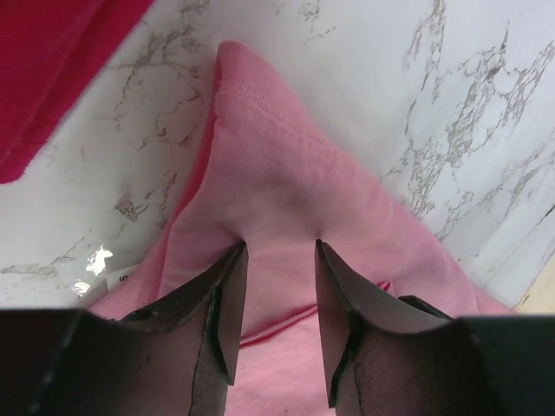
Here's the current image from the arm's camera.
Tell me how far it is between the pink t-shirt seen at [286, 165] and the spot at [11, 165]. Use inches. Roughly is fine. 3in
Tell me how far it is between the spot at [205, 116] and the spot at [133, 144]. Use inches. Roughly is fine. 1in
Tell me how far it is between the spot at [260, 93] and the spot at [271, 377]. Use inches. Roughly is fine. 6in
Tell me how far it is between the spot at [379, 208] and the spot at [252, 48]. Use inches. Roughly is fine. 3in
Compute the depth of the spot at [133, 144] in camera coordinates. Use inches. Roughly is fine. 4in
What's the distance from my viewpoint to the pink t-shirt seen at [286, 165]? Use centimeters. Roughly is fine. 11cm
